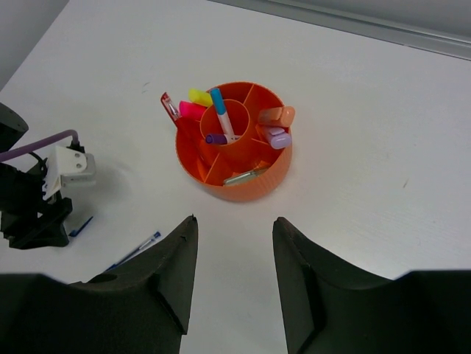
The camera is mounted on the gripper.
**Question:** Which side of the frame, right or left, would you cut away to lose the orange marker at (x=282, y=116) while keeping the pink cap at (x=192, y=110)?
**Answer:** right

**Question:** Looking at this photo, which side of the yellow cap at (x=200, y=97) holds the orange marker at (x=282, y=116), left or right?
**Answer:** right

